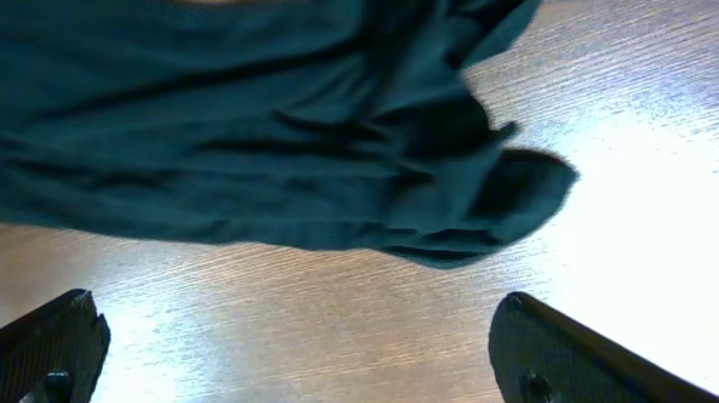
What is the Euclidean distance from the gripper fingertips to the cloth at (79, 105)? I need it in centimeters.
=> 24.1 centimeters in a straight line.
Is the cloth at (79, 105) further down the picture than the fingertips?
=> No.
